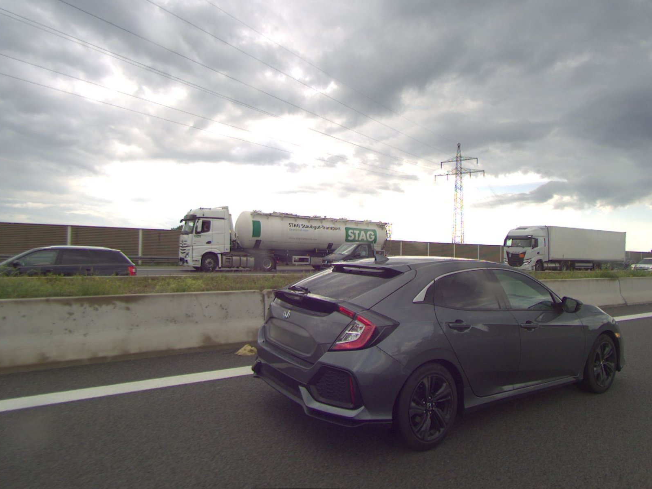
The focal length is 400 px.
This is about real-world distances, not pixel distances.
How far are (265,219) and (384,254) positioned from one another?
28.2ft

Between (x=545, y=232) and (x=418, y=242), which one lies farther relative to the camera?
(x=418, y=242)

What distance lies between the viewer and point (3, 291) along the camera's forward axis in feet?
16.8

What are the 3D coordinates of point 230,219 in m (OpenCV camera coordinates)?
(-5.96, -1.54, 24.72)

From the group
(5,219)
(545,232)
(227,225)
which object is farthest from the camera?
(545,232)

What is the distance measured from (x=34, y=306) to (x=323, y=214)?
2440 centimetres

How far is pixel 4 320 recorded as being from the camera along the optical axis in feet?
14.9

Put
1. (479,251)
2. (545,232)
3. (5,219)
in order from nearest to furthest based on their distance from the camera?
(5,219)
(545,232)
(479,251)

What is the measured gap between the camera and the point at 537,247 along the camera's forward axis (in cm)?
3533

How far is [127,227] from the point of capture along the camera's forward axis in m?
31.2

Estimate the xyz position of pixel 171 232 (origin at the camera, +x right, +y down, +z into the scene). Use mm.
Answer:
(-13071, -998, 33254)

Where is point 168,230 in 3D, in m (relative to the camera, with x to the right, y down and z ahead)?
(-13.26, -1.12, 33.10)

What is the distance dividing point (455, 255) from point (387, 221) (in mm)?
27055

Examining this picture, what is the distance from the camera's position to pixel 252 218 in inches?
1031

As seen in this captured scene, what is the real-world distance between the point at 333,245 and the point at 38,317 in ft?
82.2

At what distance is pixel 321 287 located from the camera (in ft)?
8.70

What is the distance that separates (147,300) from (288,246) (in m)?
25.6

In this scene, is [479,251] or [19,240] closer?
[19,240]

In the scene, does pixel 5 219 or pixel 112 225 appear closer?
pixel 5 219

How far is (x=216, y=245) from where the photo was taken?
79.5 ft

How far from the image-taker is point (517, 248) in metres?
35.7

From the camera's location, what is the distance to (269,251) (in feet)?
88.6

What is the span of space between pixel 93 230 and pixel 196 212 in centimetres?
1034
